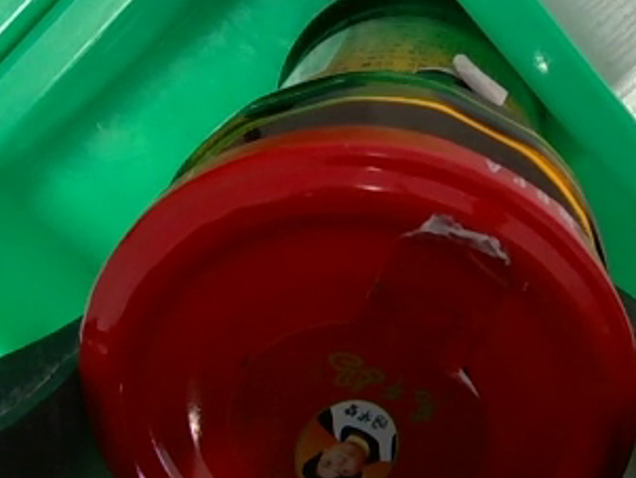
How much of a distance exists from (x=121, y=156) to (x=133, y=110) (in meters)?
0.015

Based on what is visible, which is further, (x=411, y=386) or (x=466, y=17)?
(x=466, y=17)

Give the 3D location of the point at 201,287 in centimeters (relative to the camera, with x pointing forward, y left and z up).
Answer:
(9.2, 1.3, -0.5)

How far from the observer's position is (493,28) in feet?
0.422

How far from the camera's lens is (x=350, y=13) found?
0.177 metres

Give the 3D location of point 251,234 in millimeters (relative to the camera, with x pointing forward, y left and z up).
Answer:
(89, 7, 1)

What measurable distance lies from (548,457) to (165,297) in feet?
0.154

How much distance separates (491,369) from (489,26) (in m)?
0.062

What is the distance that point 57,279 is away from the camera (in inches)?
9.52

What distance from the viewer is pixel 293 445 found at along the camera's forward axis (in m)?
0.098

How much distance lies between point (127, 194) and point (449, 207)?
0.171 metres

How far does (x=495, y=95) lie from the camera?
12.3cm

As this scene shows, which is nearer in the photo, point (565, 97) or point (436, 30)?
point (565, 97)

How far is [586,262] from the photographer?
0.283ft

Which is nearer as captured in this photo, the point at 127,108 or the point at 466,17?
the point at 466,17

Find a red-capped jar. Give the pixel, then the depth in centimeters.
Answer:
(356, 392), 9.4 centimeters

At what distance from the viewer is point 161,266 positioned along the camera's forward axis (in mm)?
92

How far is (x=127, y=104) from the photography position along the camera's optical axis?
0.227m
